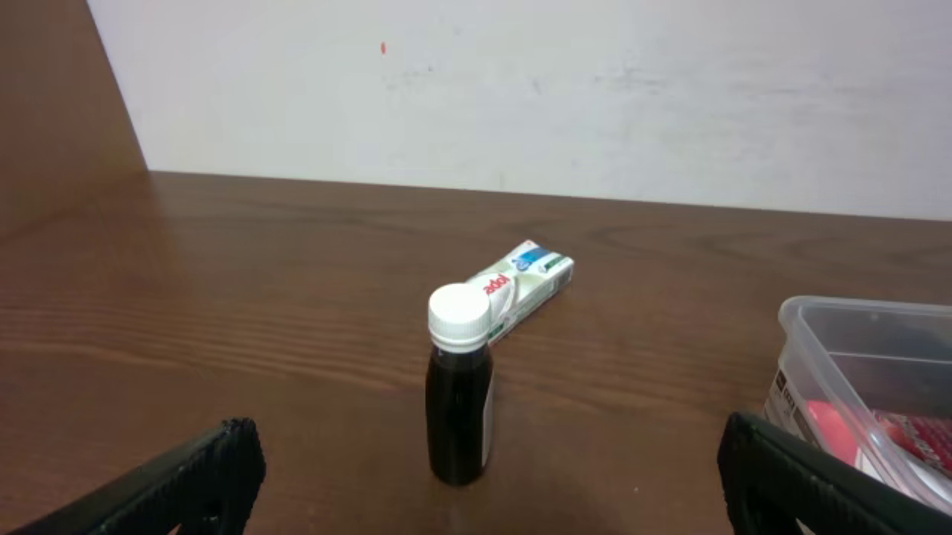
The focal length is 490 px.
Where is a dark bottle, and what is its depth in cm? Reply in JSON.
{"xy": [461, 361], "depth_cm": 23.4}
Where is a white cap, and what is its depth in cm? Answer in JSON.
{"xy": [461, 317], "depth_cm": 22.6}
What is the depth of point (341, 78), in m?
0.57
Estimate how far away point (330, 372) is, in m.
0.34
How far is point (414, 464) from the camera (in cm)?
28.1
